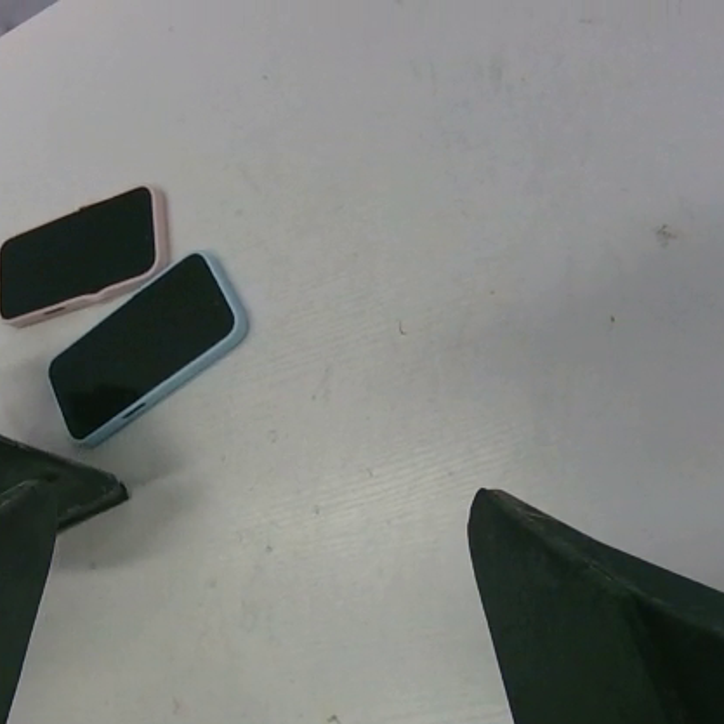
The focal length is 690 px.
fingers to the pink case at (131, 285) forward along the tool axis ... 11.7 inches
gap fingertips the light blue phone case at (172, 382) ... 12.2 inches
sideways offset of the pink case at (131, 285) from fingertips ... Left: 3.9 inches
